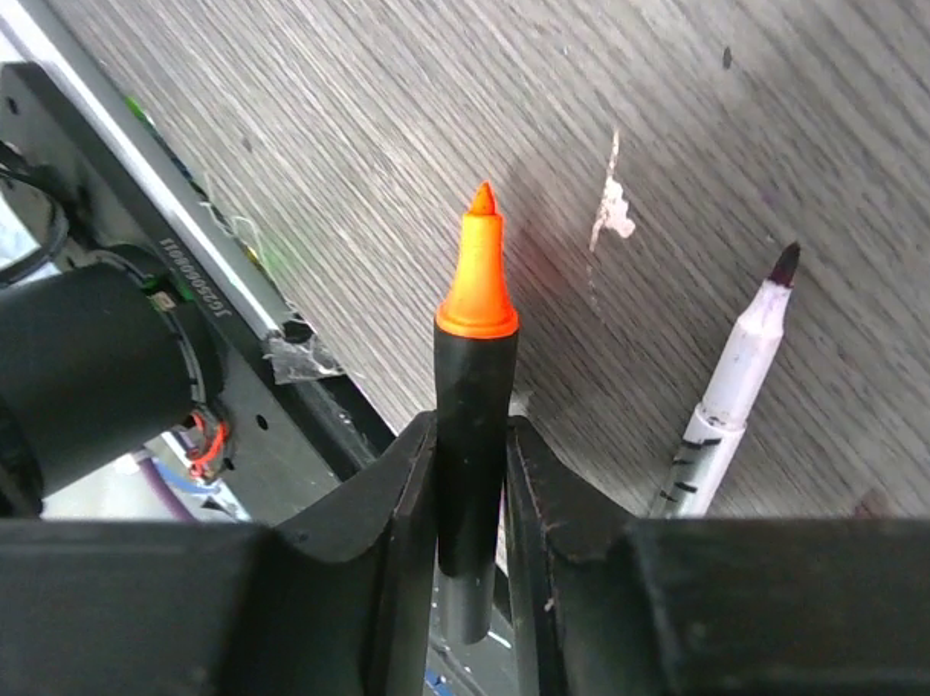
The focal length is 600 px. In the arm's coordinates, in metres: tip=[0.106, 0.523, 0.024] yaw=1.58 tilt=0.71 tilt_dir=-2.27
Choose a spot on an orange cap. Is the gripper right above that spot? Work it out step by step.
Orange cap: pixel (477, 309)
Where the gripper would land: (490, 411)
Offset right in the image ≈ 0.013 m (measured in the arm's xy plane; from this camera angle, the point appears left of the landing spot)
Offset up in the image ≈ 0.040 m
Image right, in the arm's axes = (cos(yaw), sin(yaw)) = (cos(1.58), sin(1.58)) = (-0.009, 1.000)
Image up, in the arm's axes = (-sin(yaw), cos(yaw)) = (-1.000, -0.009)
Move = offset right × image right + offset up × image up = 0.013 × (-0.009, 1.000) + 0.040 × (-1.000, -0.009) = (-0.040, 0.013) m
New position = tip + move = (0.106, 0.523) + (-0.040, 0.013) = (0.066, 0.536) m
Distance to move = √((-0.040)² + 0.013²) = 0.042 m
Lined up (within 0.02 m)? 0.042 ≥ 0.02, so no
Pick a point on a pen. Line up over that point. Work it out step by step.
Pen: pixel (718, 425)
Where the gripper would land: (490, 411)
Offset right in the image ≈ 0.056 m
Offset up in the image ≈ 0.018 m (measured in the arm's xy plane; from this camera angle, the point appears below the landing spot)
Image right, in the arm's axes = (cos(yaw), sin(yaw)) = (cos(1.58), sin(1.58)) = (-0.009, 1.000)
Image up, in the arm's axes = (-sin(yaw), cos(yaw)) = (-1.000, -0.009)
Move = offset right × image right + offset up × image up = 0.056 × (-0.009, 1.000) + 0.018 × (-1.000, -0.009) = (-0.019, 0.056) m
New position = tip + move = (0.106, 0.523) + (-0.019, 0.056) = (0.087, 0.579) m
Distance to move = √((-0.019)² + 0.056²) = 0.059 m
Lined up to begin with (within 0.02 m)? 0.059 ≥ 0.02, so no
